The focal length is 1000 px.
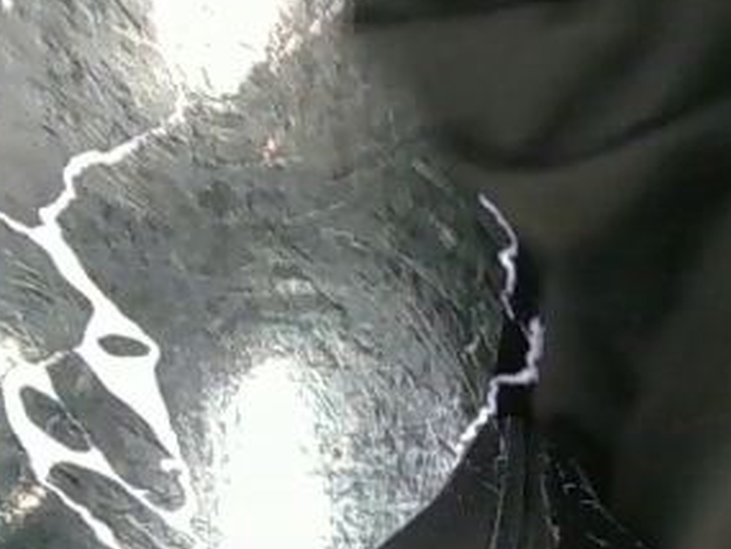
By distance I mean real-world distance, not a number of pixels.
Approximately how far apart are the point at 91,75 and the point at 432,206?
0.04m

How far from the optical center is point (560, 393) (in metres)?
0.14

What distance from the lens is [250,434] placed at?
15.5cm

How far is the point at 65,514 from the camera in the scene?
170 millimetres

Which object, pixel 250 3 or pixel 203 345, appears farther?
pixel 203 345

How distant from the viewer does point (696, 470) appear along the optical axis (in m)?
0.14

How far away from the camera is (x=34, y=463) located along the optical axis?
0.16 m

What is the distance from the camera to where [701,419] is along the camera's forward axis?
0.14 m

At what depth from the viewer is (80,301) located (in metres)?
0.14

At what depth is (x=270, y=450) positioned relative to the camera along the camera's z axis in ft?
0.51

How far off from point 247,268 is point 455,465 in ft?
0.13

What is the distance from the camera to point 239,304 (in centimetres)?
14.0

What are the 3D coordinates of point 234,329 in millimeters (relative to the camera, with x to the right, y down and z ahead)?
(-17, 8, 143)

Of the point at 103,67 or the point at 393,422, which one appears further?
the point at 393,422

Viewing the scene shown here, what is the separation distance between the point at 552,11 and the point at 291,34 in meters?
0.03

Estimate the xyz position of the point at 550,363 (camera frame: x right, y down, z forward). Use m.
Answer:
(0.026, 0.012, 0.139)

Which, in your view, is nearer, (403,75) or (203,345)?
(403,75)

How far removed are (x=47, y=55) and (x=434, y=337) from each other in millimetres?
59

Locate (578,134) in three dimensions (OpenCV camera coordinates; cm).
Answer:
(2.6, -1.7, 11.8)

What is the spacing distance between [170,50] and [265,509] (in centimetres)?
7.7

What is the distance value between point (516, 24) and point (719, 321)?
0.161 ft
